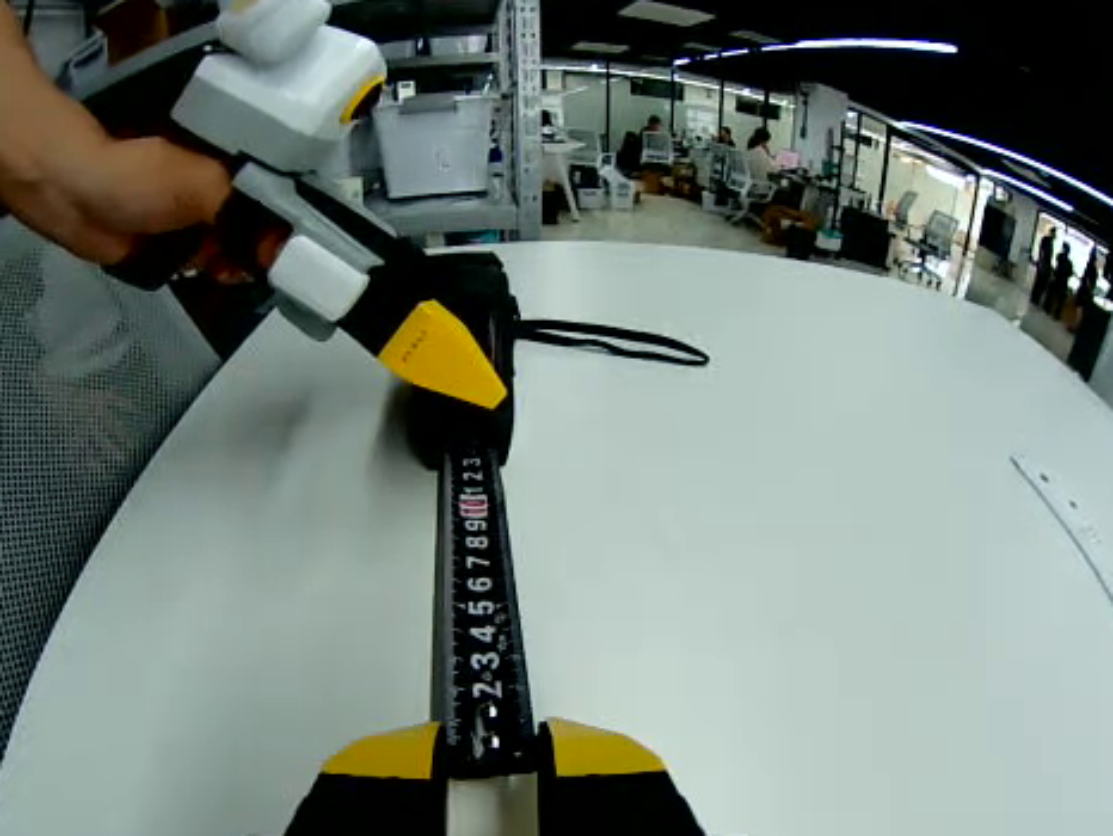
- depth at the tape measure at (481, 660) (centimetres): 13.3
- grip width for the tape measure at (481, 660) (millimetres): 24
